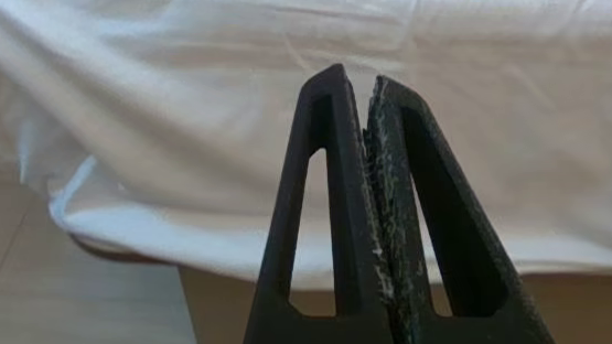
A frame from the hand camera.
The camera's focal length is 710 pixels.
How far does the spot at pixel (x=18, y=314) lie from the point of view of this shot? Answer in millimetres.
954 millimetres
How far does the spot at pixel (x=229, y=90) lie from the point of view of this shot? Answer in millimetres.
539 millimetres
How far does the spot at pixel (x=473, y=78) lie from the point of view of this shot? Answer in millimetres.
507 millimetres
How far does the spot at pixel (x=119, y=182) lie from the point of view of this shot? Answer in millimetres.
606 millimetres
How far does the spot at pixel (x=178, y=242) lie from the point of view of this shot? Answer in millimetres.
627 millimetres
How far does the spot at pixel (x=90, y=24) lie from the point of view of this shot? Answer in millimetres.
530 millimetres
